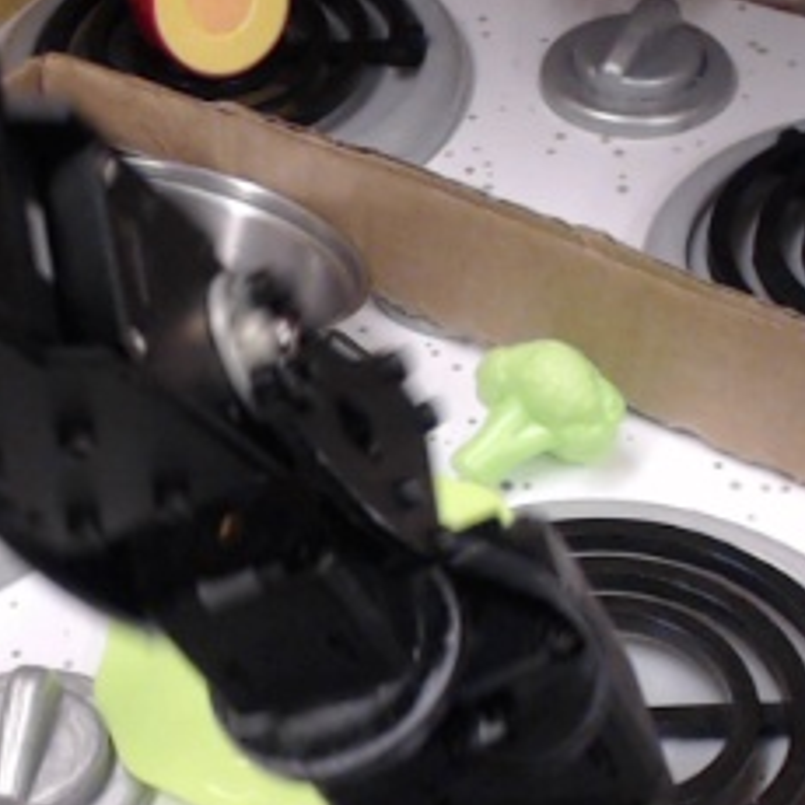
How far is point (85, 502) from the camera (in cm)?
24.1
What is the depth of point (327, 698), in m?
0.303
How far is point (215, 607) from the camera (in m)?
0.287
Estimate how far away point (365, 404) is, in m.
0.290
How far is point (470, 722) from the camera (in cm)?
30.6
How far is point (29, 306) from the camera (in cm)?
21.3
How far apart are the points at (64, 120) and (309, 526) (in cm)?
7.6
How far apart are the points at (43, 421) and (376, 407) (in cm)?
8.4
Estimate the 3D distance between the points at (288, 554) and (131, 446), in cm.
5.7
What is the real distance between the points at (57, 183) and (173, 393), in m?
0.027
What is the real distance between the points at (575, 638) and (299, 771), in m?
0.044
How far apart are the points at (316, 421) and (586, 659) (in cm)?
6.1
